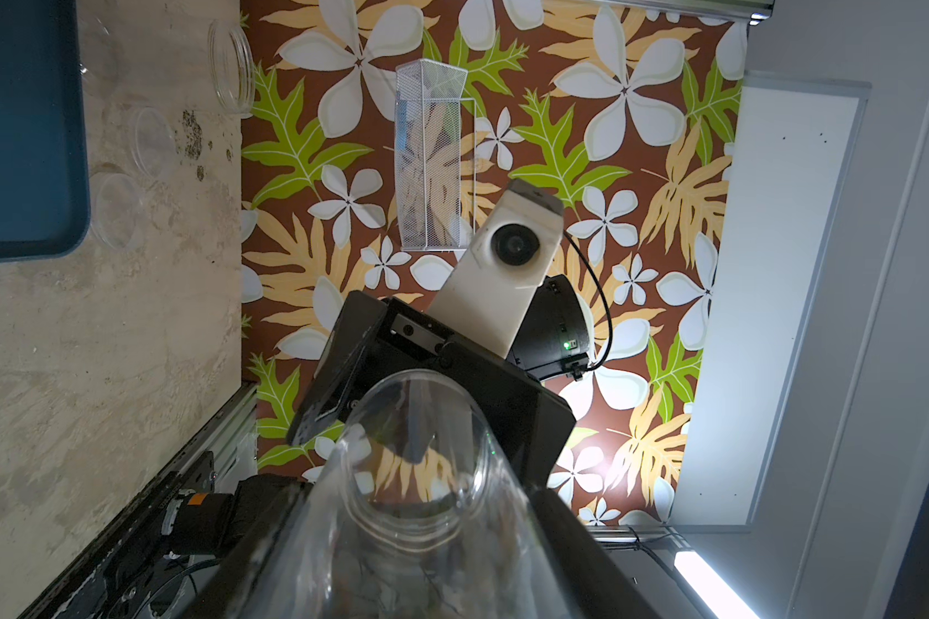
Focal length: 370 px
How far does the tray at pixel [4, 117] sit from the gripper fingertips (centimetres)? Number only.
33.4
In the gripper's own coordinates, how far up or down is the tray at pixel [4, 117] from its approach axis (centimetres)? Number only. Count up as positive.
8.0
